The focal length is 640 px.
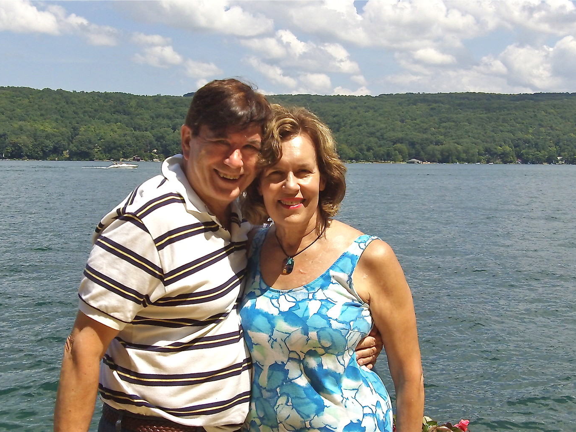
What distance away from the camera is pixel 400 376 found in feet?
11.5

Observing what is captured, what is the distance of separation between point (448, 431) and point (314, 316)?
11.1 feet

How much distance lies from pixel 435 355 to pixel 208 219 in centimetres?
1137

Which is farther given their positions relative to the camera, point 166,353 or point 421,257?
point 421,257

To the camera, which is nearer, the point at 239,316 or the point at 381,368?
the point at 239,316

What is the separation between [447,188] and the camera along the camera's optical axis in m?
71.9

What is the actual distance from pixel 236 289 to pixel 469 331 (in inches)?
515

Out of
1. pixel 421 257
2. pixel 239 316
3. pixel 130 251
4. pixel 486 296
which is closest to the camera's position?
pixel 130 251

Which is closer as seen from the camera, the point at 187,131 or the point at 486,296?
the point at 187,131

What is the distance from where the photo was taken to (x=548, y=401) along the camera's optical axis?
11740mm

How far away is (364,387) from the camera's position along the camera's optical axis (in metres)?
3.39

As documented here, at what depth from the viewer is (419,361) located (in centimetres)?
350

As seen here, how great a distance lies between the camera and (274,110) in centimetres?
340

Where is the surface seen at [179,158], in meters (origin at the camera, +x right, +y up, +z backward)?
(-0.57, 0.31, -3.37)

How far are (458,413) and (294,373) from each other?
847 centimetres

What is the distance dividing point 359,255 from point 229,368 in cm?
89

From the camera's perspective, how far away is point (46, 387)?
11.2 m

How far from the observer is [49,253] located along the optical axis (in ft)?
80.1

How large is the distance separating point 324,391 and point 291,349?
0.94 feet

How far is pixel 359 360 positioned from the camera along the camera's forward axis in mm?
3405

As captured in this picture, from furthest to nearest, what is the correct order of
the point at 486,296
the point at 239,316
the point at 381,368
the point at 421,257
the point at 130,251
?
the point at 421,257 → the point at 486,296 → the point at 381,368 → the point at 239,316 → the point at 130,251

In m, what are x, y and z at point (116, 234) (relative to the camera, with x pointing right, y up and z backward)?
(-0.75, -0.08, -2.79)

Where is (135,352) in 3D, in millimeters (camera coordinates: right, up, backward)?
(-724, -647, -3019)
